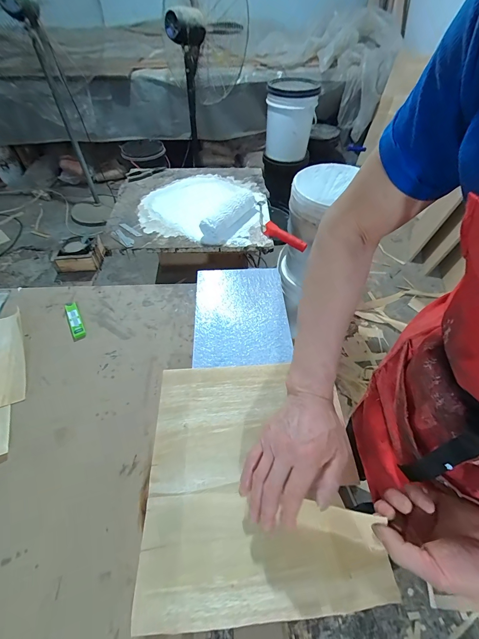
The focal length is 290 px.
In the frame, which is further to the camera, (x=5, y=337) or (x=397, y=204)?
(x=5, y=337)

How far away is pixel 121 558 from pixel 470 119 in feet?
1.952

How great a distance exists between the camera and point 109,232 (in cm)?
95.1

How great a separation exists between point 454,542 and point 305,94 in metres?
1.983

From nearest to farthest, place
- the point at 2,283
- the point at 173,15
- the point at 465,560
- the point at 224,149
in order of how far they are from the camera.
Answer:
1. the point at 465,560
2. the point at 173,15
3. the point at 2,283
4. the point at 224,149

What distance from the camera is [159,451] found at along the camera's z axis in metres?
0.445

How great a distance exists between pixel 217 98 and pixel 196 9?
1.270 ft

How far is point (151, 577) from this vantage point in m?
0.354

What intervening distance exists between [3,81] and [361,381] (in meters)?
2.638

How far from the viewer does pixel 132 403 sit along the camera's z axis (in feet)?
1.788

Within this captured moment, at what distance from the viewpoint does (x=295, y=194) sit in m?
1.007

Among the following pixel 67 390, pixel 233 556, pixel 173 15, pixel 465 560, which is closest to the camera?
pixel 465 560

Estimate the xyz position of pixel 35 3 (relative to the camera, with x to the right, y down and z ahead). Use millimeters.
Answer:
(-1085, -1676, 1542)

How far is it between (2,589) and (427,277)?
2.367 m

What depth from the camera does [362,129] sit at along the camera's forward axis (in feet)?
7.490

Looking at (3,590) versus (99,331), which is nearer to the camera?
(3,590)

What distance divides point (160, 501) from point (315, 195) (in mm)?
1158

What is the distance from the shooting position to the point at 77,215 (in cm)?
217.0

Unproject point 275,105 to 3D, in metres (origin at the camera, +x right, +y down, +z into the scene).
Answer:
(0.193, -1.161, 1.573)

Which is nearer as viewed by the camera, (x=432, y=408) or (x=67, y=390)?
(x=432, y=408)

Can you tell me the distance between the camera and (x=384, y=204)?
313 mm

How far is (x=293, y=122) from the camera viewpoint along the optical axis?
1.716 meters

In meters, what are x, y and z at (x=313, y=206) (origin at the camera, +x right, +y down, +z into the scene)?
(0.248, -0.381, 0.976)
